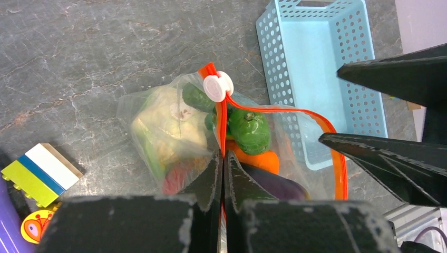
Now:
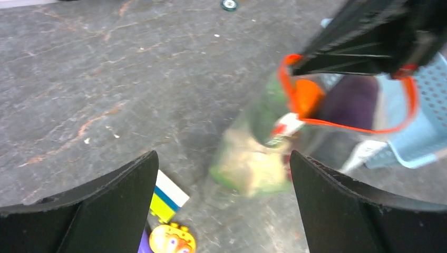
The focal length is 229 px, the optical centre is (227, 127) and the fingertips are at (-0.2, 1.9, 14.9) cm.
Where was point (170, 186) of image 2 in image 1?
[51, 163]
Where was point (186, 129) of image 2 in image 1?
[88, 92]
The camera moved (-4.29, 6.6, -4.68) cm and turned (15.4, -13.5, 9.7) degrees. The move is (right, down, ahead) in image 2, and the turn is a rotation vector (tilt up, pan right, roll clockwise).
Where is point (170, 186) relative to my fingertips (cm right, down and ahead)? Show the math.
Match in image 1: (51, 163)
Lens distortion: small
Corrected for the turn = (51, 163) rotated by (-15.4, 13.5, -9.7) degrees = (126, 245)
Disparity in y = 245 - 186 = 59 px
Pixels from centre = 245 - 127 = 118 px
Depth = (focal length * move down - pixels from centre * move ahead) / disparity = (229 * 6.6 - 118 * (-4.68)) / 59 = (1511.4 - (-552.24)) / 59 = 2063.64 / 59 = 35.0 cm
Right of the camera = (x - centre x) * depth / focal length = (170 - 227) * 35.0 / 229 = -8.7 cm
Down from the camera = (y - centre y) * depth / focal length = (186 - 127) * 35.0 / 229 = 9.0 cm
Offset = (right, down, depth) - fingertips = (-8.7, 9.0, 35.0) - (-0.2, 1.9, 14.9) = (-8.5, 7.1, 20.1) cm
Would the fingertips close on that exact spot? no
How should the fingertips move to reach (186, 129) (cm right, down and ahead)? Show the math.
Match in image 1: (88, 92)
Lens distortion: small
Corrected for the turn = (88, 92) rotated by (-15.4, 13.5, -9.7) degrees = (154, 172)
Disparity in y = 172 - 129 = 43 px
Pixels from centre = 172 - 127 = 45 px
Depth = (focal length * move down - pixels from centre * move ahead) / disparity = (229 * 6.6 - 45 * (-4.68)) / 43 = (1511.4 - (-210.6)) / 43 = 1722 / 43 = 40.0 cm
Right of the camera ~ -7.1 cm
Down from the camera ~ 0.5 cm
Offset = (right, down, depth) - fingertips = (-7.1, 0.5, 40.0) - (-0.2, 1.9, 14.9) = (-6.9, -1.4, 25.1) cm
Would the fingertips close on that exact spot? no
